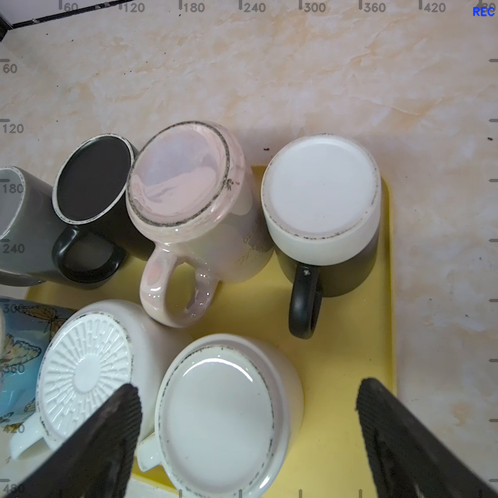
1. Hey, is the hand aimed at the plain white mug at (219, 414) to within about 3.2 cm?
No.
